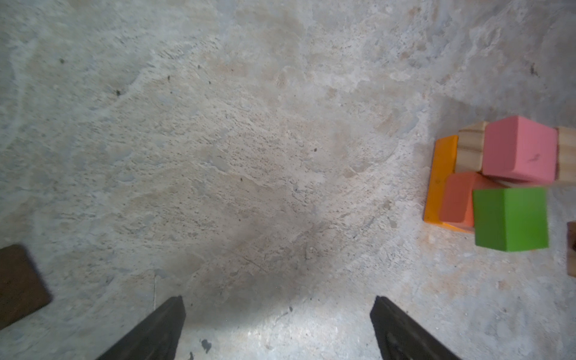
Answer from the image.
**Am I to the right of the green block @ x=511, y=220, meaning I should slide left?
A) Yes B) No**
B) No

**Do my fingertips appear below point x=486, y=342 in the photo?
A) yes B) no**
B) no

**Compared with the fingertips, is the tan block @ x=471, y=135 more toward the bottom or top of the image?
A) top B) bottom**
A) top

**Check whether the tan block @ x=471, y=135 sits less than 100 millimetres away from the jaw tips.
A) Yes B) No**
B) No

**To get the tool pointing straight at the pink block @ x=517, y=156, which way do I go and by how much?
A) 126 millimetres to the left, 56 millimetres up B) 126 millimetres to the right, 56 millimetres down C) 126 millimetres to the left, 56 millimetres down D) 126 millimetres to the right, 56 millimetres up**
D) 126 millimetres to the right, 56 millimetres up

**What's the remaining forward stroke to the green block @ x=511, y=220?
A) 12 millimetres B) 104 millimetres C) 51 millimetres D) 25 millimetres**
D) 25 millimetres

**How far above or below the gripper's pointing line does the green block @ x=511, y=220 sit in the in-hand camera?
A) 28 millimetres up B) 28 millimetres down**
A) 28 millimetres up

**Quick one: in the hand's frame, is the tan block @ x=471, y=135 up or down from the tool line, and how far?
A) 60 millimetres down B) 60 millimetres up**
B) 60 millimetres up

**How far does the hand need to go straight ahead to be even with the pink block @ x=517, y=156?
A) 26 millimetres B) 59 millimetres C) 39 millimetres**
C) 39 millimetres

